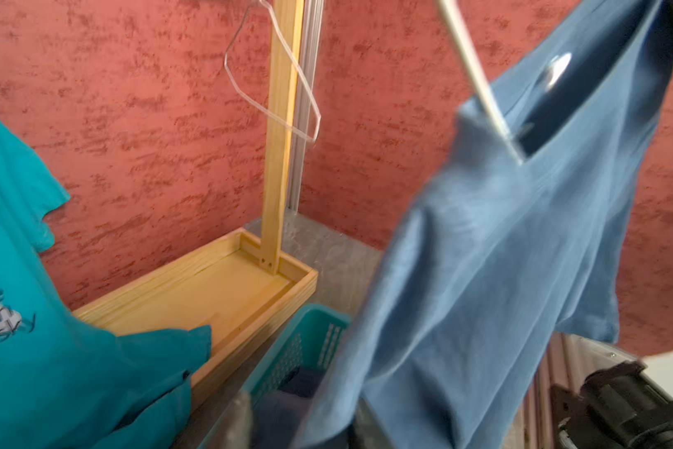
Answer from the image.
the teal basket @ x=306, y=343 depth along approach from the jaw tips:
26.8 cm
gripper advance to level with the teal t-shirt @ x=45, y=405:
15.4 cm
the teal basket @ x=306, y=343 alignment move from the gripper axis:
1.6 cm right; 24.2 cm down
